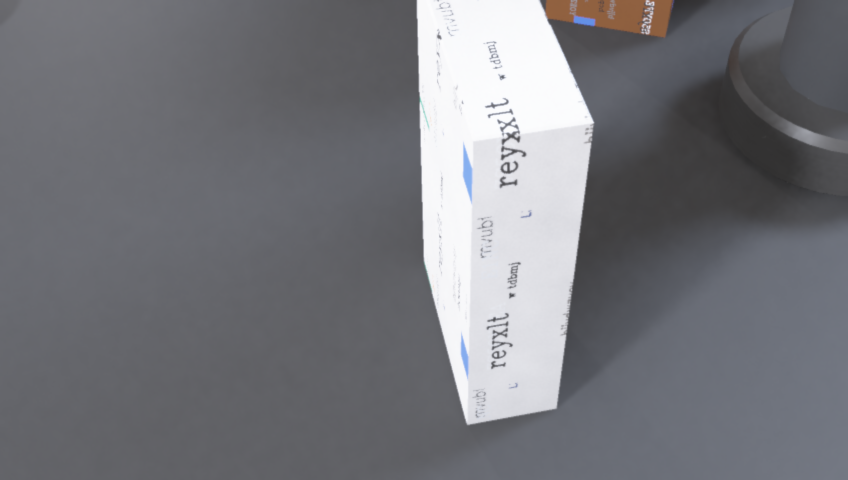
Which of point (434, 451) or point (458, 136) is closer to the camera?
point (458, 136)

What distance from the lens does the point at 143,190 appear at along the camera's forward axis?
54.3cm

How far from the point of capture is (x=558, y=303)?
0.402 metres

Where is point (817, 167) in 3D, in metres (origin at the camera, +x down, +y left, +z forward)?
(-0.034, -0.183, 0.518)

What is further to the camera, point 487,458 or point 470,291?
point 487,458

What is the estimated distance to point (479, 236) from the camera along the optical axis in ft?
1.200

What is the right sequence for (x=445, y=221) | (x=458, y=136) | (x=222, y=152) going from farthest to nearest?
(x=222, y=152)
(x=445, y=221)
(x=458, y=136)

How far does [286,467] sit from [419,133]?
0.648 ft

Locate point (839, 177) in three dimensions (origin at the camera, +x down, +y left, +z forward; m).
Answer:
(-0.029, -0.193, 0.518)

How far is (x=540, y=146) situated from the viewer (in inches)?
13.38

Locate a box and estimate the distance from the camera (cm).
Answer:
(500, 197), 35.4 cm

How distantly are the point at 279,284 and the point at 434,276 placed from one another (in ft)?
0.240

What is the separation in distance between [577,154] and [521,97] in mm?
25

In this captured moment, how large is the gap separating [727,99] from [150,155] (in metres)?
0.288

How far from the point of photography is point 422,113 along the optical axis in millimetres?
434

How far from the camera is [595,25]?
619mm

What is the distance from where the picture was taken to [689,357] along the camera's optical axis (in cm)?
47.2

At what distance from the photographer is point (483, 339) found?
16.11 inches
